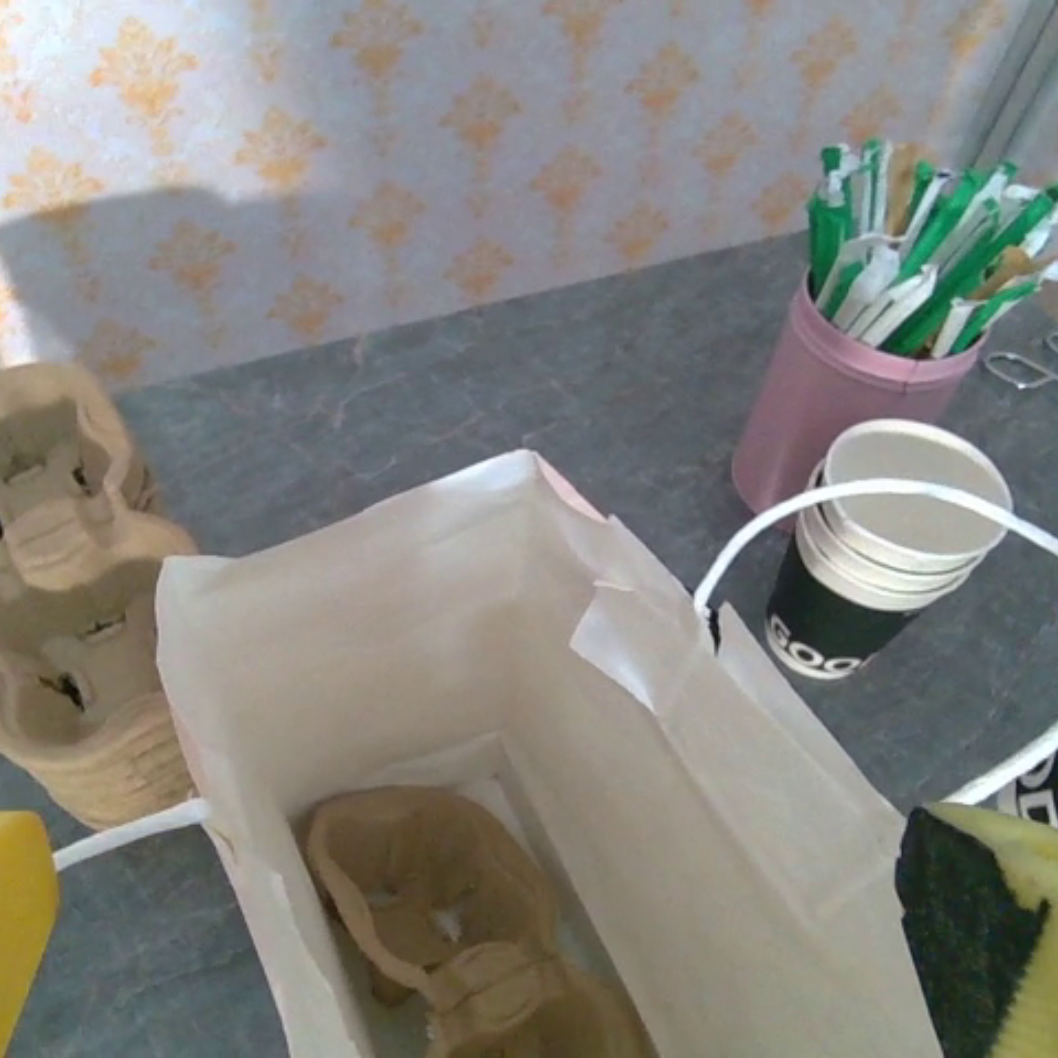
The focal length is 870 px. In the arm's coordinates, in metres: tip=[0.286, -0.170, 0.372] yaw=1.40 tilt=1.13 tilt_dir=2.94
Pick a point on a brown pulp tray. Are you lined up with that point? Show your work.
Brown pulp tray: at (426, 918)
Where the gripper would land if it went straight down: below the image
Offset right in the image ≈ -0.004 m
Offset up in the image ≈ 0.088 m
Image right, in the arm's axes = (cos(yaw), sin(yaw)) = (cos(1.40), sin(1.40)) = (0.170, 0.985)
Image up, in the arm's axes = (-sin(yaw), cos(yaw)) = (-0.985, 0.170)
Move = offset right * image right + offset up * image up = -0.004 * (0.170, 0.985) + 0.088 * (-0.985, 0.170) = (-0.087, 0.011) m
New position = tip + move = (0.286, -0.170) + (-0.087, 0.011) = (0.199, -0.159) m
Distance to move = sqrt((-0.087)^2 + 0.011^2) = 0.088 m
Lined up (within 0.02 m)? 0.088 >= 0.02, so no
